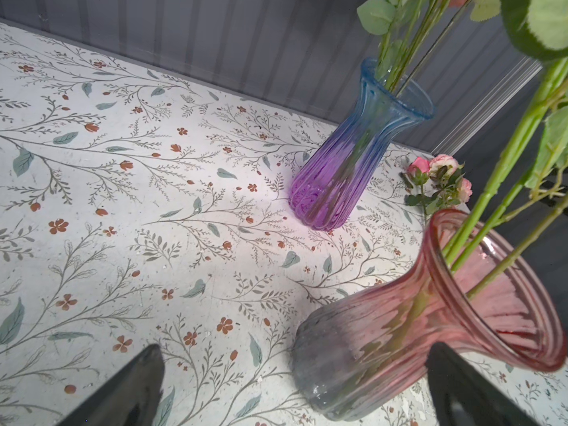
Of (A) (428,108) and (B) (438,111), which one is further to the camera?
(B) (438,111)

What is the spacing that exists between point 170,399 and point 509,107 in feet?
3.051

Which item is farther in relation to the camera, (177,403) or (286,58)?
(286,58)

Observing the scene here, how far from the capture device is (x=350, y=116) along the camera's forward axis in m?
0.332

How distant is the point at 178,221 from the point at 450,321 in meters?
0.303

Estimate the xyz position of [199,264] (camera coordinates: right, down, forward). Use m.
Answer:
(-0.099, 0.056, 0.324)

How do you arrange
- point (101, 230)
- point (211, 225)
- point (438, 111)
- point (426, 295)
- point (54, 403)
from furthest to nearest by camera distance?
point (438, 111) → point (211, 225) → point (101, 230) → point (54, 403) → point (426, 295)

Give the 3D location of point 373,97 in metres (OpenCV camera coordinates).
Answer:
(0.097, -0.117, 0.283)

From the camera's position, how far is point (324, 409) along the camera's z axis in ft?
0.845

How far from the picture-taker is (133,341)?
25.8 cm

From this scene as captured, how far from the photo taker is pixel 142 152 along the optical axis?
0.382 metres

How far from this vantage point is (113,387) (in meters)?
0.075

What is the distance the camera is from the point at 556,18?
98mm

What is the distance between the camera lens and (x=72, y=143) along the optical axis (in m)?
0.348

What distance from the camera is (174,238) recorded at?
1.081 feet

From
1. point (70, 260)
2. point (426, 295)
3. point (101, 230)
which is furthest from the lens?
point (101, 230)

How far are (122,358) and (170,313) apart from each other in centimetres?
5.1

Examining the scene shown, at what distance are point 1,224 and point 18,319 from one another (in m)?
0.094

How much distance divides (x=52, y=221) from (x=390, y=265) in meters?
0.457

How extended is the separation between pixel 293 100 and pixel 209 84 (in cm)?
20.0

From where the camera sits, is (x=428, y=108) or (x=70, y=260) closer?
(x=70, y=260)

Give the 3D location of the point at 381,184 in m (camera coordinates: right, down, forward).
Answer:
(0.217, -0.059, 0.587)

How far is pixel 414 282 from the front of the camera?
0.594 feet
